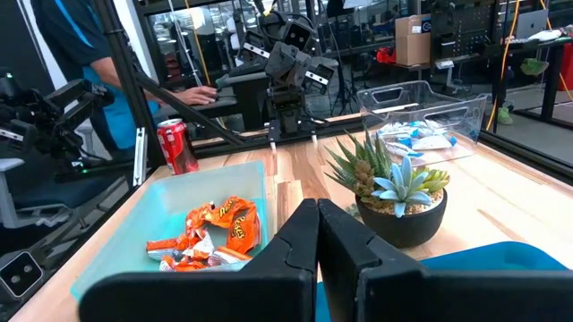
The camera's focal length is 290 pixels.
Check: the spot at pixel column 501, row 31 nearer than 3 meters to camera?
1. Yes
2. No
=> 1. Yes
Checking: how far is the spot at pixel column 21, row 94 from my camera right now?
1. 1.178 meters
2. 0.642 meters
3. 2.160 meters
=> 2. 0.642 meters
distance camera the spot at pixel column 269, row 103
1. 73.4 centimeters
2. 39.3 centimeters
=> 1. 73.4 centimeters
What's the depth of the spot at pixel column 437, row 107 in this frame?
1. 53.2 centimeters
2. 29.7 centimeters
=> 1. 53.2 centimeters
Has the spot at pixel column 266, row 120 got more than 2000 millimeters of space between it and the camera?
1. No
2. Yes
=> 1. No
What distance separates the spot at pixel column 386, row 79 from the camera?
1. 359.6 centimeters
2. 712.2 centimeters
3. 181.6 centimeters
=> 1. 359.6 centimeters
